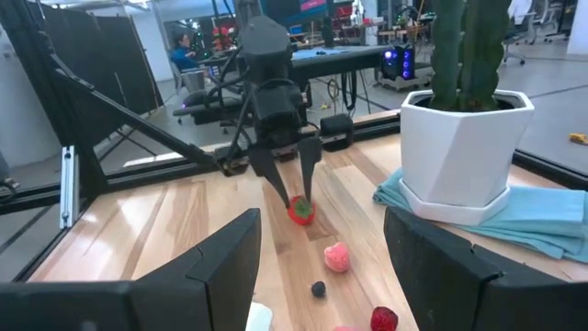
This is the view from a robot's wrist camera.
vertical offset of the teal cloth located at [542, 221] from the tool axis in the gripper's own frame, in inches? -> down by 4.4
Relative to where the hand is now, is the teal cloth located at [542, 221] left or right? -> right
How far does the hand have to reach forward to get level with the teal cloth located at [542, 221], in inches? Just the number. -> 7.3
